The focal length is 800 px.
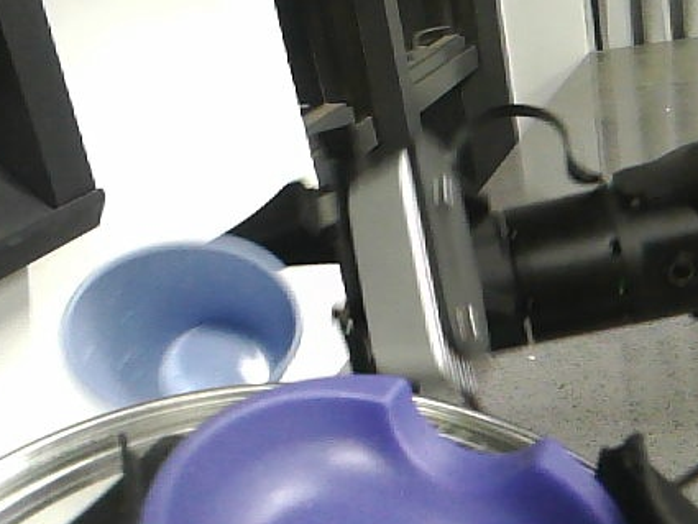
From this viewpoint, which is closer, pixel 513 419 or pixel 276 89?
pixel 513 419

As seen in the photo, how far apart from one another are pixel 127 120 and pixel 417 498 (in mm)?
581

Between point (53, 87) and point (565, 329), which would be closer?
point (565, 329)

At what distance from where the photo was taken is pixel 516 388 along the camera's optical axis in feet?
2.619

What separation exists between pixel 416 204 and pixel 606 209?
3.47 inches

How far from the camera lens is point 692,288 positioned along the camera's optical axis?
11.58 inches

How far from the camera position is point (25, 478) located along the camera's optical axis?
169mm

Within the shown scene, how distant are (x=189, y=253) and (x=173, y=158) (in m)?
0.355

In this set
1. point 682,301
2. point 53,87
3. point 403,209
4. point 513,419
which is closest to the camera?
point 403,209

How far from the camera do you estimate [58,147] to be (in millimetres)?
475

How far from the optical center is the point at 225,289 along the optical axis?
0.345 metres

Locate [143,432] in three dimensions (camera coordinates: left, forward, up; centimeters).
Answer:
(4.7, 18.8, -3.9)

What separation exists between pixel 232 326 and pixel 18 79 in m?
0.201

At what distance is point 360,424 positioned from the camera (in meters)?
0.099

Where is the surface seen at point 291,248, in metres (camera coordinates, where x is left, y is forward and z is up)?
(0.025, 0.348, 0.006)

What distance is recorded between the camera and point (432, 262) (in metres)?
0.263

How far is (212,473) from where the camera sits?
0.091 meters

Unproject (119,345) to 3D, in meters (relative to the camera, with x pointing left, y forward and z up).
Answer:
(0.091, 0.327, -0.033)

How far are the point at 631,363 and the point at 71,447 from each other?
0.706 m

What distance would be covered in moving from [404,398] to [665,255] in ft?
0.737

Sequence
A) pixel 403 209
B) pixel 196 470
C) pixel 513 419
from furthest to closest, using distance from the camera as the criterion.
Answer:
pixel 513 419 > pixel 403 209 > pixel 196 470

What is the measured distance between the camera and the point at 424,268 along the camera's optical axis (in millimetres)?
260
